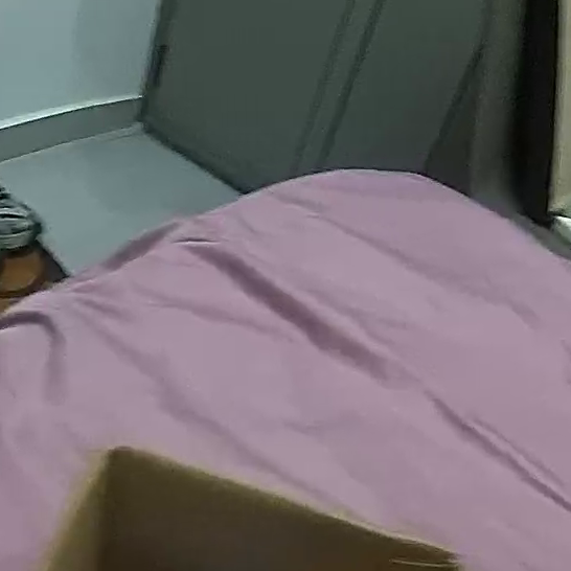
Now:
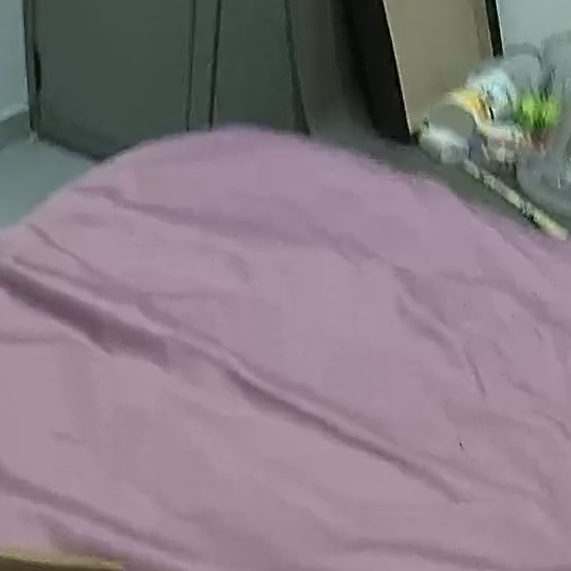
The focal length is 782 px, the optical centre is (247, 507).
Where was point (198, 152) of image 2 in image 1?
[387, 189]
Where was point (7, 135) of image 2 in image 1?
[113, 120]
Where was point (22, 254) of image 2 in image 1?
[239, 243]
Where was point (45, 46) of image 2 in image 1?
[173, 42]
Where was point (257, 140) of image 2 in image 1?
[437, 192]
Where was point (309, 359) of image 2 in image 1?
[498, 405]
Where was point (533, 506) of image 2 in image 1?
out of view
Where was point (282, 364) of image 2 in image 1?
[478, 404]
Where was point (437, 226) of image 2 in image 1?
out of view
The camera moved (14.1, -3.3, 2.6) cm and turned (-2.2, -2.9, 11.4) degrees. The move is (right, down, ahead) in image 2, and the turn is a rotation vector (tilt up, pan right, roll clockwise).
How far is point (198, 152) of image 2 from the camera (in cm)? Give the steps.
Match in image 1: (387, 189)
Lens distortion: too large to triangulate
Depth by eye ≈ 62.4 cm
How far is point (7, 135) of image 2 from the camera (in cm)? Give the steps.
Match in image 1: (113, 120)
Lens distortion: too large to triangulate
Depth by eye ≈ 151.3 cm
